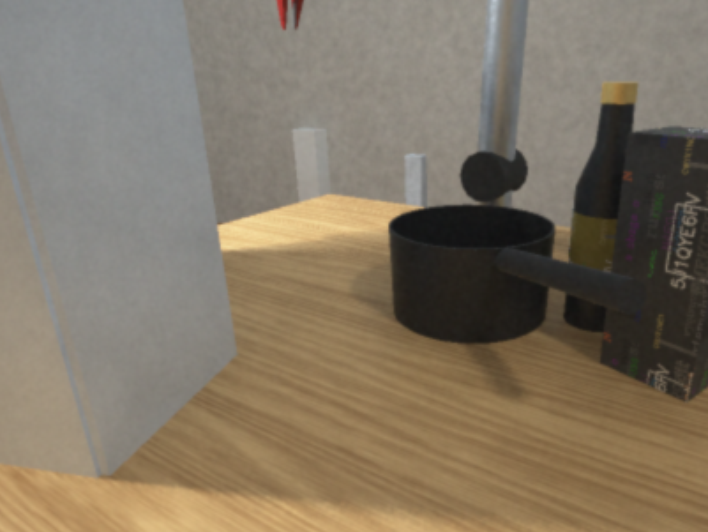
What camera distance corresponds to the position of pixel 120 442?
375 millimetres

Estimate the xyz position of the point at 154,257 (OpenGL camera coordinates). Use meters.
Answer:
(-0.137, 0.006, -0.397)

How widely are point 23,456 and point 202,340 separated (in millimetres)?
136

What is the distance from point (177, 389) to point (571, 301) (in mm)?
364

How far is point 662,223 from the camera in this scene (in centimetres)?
36.9

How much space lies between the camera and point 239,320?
22.83 inches

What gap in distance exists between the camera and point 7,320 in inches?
13.36

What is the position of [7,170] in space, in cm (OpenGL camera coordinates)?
(-17.4, 4.8, -30.1)

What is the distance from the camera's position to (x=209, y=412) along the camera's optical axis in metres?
0.425

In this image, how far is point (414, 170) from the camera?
2.295m

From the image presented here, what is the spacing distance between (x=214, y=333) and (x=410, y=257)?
7.25 inches

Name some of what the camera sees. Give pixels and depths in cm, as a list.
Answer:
- pot [479, 280]: 47.1 cm
- box [685, 251]: 35.8 cm

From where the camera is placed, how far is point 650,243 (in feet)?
1.248

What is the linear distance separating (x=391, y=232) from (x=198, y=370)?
213mm

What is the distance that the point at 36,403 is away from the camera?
358 mm
